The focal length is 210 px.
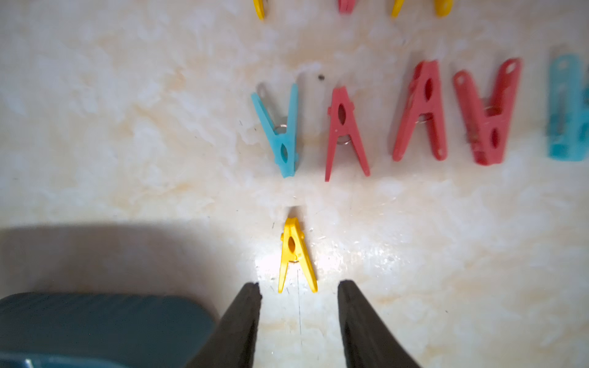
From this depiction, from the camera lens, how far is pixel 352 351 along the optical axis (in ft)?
0.264

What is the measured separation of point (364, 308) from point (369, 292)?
10.2 centimetres

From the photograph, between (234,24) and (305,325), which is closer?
(234,24)

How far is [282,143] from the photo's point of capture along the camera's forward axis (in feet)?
0.445

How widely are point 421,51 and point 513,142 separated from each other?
8.2 cm

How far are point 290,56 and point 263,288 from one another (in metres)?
0.166

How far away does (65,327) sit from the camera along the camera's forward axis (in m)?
0.138

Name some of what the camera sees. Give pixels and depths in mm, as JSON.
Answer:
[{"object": "yellow clothespin", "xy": [294, 251], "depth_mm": 150}, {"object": "table", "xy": [127, 143], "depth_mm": 160}]

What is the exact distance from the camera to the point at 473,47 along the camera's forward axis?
0.125m

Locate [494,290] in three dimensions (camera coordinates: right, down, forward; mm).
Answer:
(147, 75, 152)

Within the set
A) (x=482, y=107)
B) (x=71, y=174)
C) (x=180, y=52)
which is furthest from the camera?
(x=71, y=174)

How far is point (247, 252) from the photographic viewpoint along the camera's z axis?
167 mm

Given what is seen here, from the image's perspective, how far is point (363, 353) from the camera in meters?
0.065

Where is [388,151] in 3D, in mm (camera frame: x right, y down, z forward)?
(64, -19, 141)

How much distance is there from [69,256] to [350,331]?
250 mm

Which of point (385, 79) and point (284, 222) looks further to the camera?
point (284, 222)

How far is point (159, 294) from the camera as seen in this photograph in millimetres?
183

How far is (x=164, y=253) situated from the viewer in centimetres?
17.5
